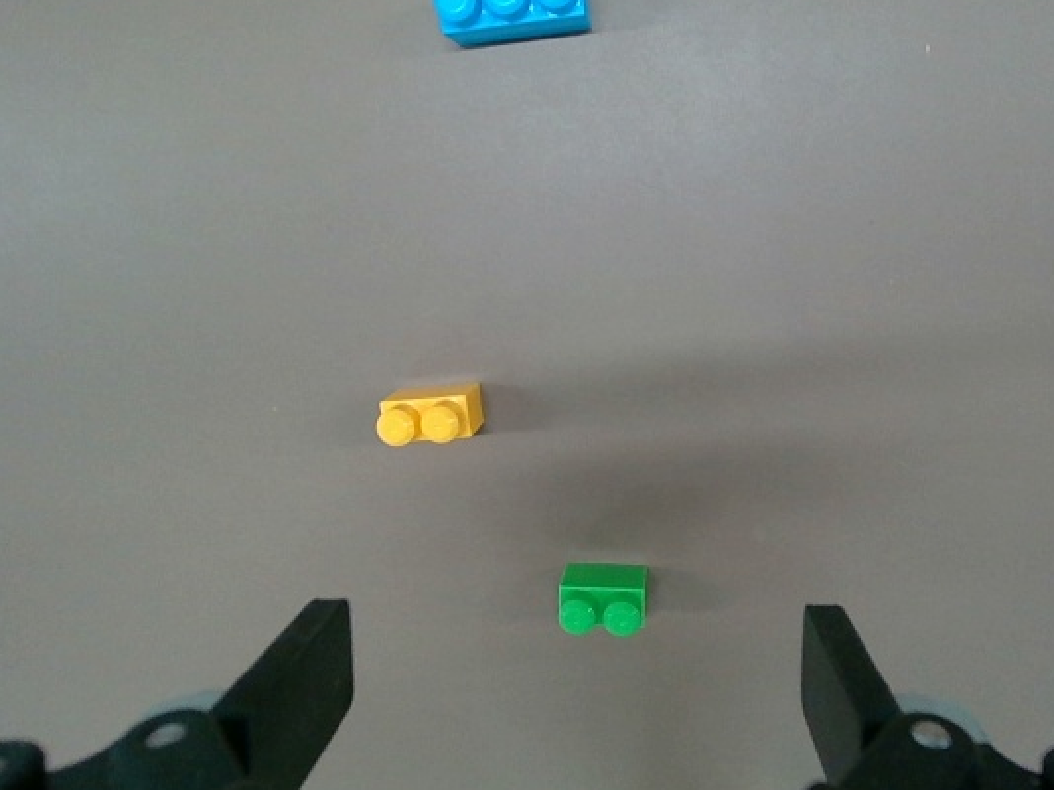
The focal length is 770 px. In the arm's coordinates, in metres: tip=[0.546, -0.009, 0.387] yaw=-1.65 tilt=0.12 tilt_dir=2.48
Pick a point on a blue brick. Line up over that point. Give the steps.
Blue brick: pixel (502, 6)
Where the gripper would land: (651, 314)
Offset right in the image: about -0.089 m
Offset up in the image: about 0.204 m
Image right, in the arm's axes = (cos(yaw), sin(yaw)) = (cos(-1.65), sin(-1.65)) = (-0.079, -0.997)
Image up, in the arm's axes = (-sin(yaw), cos(yaw)) = (0.997, -0.079)
Move = offset right * image right + offset up * image up = -0.089 * (-0.079, -0.997) + 0.204 * (0.997, -0.079) = (0.210, 0.073) m
Target = tip + move = (0.546, -0.009) + (0.210, 0.073) = (0.756, 0.064) m
Distance to move = sqrt(0.210^2 + 0.073^2) = 0.222 m
Lined up before the move (within 0.02 m)? 0.222 >= 0.02, so no
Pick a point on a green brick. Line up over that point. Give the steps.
Green brick: pixel (599, 593)
Where the gripper would land: (651, 314)
Offset right in the image: about -0.039 m
Offset up in the image: about -0.195 m
Image right, in the arm's axes = (cos(yaw), sin(yaw)) = (cos(-1.65), sin(-1.65)) = (-0.079, -0.997)
Image up, in the arm's axes = (-sin(yaw), cos(yaw)) = (0.997, -0.079)
Move = offset right * image right + offset up * image up = -0.039 * (-0.079, -0.997) + (-0.195) * (0.997, -0.079) = (-0.191, 0.054) m
Target = tip + move = (0.546, -0.009) + (-0.191, 0.054) = (0.355, 0.045) m
Distance to move = sqrt((-0.191)^2 + 0.054^2) = 0.198 m
Lined up before the move (within 0.02 m)? 0.198 >= 0.02, so no
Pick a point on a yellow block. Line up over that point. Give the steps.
Yellow block: pixel (441, 415)
Where the gripper would land: (651, 314)
Offset right in the image: about -0.143 m
Offset up in the image: about -0.059 m
Image right, in the arm's axes = (cos(yaw), sin(yaw)) = (cos(-1.65), sin(-1.65)) = (-0.079, -0.997)
Image up, in the arm's axes = (-sin(yaw), cos(yaw)) = (0.997, -0.079)
Move = offset right * image right + offset up * image up = -0.143 * (-0.079, -0.997) + (-0.059) * (0.997, -0.079) = (-0.048, 0.147) m
Target = tip + move = (0.546, -0.009) + (-0.048, 0.147) = (0.498, 0.138) m
Distance to move = sqrt((-0.048)^2 + 0.147^2) = 0.155 m
Lined up before the move (within 0.02 m)? 0.155 >= 0.02, so no
